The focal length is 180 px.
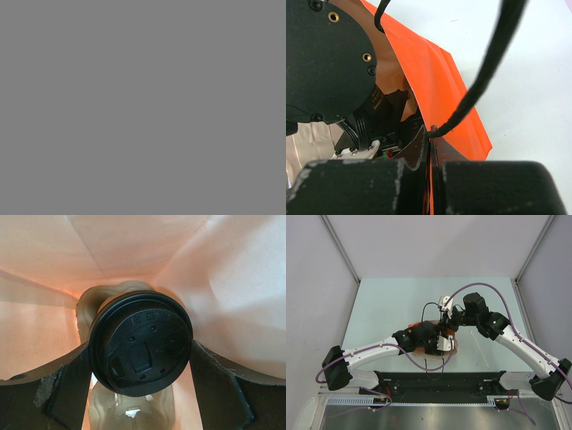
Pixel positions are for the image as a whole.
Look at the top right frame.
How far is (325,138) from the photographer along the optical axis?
411 mm

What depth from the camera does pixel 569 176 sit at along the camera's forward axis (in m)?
0.418

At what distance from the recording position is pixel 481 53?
50.3 centimetres

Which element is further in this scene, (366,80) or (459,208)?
(366,80)

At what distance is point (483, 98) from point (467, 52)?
0.145 metres

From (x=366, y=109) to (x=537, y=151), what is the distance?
0.439m

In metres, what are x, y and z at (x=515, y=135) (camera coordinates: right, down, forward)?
(0.222, 0.074, 0.439)

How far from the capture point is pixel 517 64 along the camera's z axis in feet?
1.637

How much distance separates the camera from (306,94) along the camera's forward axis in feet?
0.266

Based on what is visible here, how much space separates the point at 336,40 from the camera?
0.273ft

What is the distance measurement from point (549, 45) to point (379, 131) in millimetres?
585

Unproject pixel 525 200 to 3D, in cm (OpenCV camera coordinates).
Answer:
(1.6, 1.5, 2.8)

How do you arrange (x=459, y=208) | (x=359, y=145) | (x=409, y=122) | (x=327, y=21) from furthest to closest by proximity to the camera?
(x=409, y=122), (x=359, y=145), (x=327, y=21), (x=459, y=208)

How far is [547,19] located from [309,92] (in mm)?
698

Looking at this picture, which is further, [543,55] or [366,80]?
[543,55]

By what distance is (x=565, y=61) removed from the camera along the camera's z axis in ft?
1.675

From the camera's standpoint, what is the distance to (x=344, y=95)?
91mm
